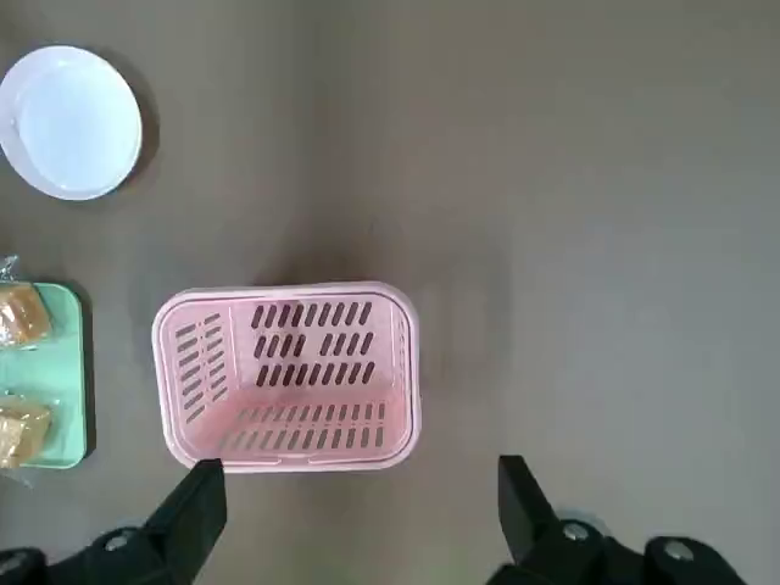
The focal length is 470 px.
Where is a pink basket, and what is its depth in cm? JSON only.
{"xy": [288, 378], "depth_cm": 64.5}
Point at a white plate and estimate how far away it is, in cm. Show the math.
Location: (68, 109)
Opposite edges: (70, 46), (70, 199)
Span in pixels = 199 - 46 = 153 px
True span ≈ 18.4 cm
Depth = focal length × true span / span in pixels = 470 × 18.4 / 153 = 56.5 cm
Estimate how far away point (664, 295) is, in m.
0.610
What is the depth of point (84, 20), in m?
0.582
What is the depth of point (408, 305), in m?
0.477
